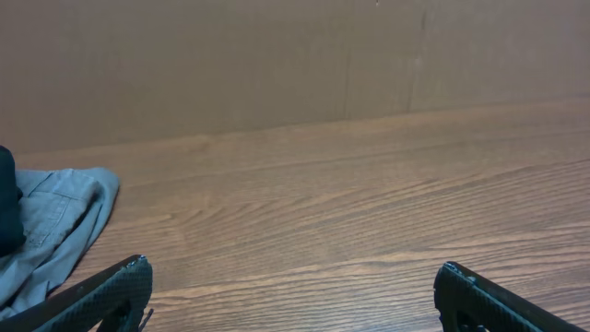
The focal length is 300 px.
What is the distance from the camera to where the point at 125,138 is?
577 millimetres

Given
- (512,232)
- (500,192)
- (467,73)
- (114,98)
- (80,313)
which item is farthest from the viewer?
(467,73)

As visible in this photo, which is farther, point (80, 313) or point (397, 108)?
point (397, 108)

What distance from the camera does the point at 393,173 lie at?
450 mm

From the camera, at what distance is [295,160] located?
0.49 metres

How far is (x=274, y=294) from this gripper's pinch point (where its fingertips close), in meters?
0.20

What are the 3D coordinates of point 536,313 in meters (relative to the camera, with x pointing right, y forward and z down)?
(0.051, 0.062, 0.031)

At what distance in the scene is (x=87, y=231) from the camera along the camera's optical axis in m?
0.34

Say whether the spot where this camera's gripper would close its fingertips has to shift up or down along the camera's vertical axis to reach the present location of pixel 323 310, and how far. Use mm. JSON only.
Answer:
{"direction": "down", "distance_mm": 93}

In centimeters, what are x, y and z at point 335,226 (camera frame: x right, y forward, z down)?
(4.6, 35.6, 7.0)

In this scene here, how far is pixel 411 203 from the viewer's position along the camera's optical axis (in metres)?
0.39

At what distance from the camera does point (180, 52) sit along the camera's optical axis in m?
0.52

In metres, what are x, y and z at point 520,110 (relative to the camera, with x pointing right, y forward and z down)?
(0.489, 0.646, -0.124)

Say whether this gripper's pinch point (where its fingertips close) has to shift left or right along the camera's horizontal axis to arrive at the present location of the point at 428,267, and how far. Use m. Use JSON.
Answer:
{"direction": "right", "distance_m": 0.133}

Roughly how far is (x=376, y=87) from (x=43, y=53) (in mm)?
590

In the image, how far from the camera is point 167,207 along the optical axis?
39.9cm

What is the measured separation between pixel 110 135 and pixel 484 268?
0.63m

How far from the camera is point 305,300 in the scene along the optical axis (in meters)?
0.27

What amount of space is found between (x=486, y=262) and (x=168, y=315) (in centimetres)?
31.1

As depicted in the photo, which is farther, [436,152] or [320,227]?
[436,152]

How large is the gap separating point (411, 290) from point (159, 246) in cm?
27.1

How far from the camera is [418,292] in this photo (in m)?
0.28

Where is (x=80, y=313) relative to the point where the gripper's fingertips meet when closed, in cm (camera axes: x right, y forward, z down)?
(-4.6, -3.0, -0.2)

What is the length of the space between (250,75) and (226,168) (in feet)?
0.62

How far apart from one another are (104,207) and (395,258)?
35.8cm

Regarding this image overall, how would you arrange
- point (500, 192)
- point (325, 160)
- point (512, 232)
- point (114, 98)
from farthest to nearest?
point (114, 98) > point (325, 160) > point (500, 192) > point (512, 232)

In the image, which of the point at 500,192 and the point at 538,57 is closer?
the point at 500,192
